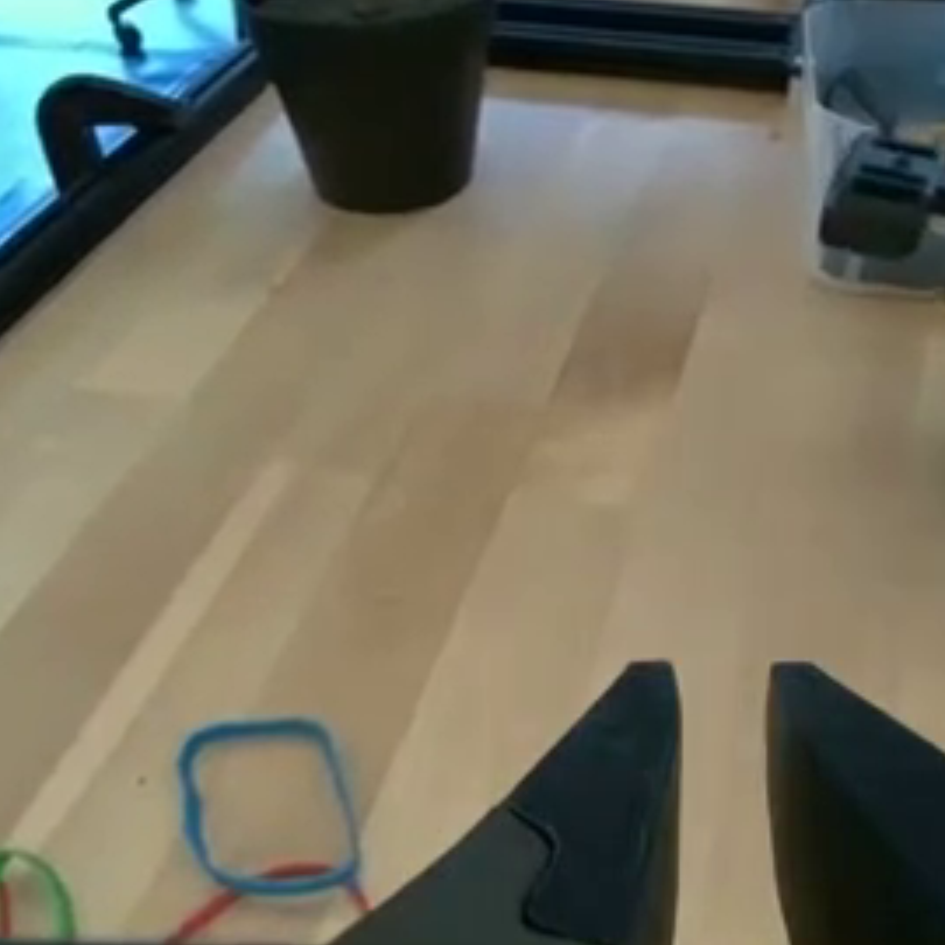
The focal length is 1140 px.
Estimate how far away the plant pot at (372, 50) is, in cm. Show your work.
Physical span: about 9.6 cm
Edge pixels: (271, 75), (481, 75)
Span in the image = 481 - 271 = 210 px
Depth = focal length * physical span / span in the image = 1140 * 9.6 / 210 = 52.1 cm
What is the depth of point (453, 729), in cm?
33.8
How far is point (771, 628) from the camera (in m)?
0.366
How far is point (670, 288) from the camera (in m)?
0.510
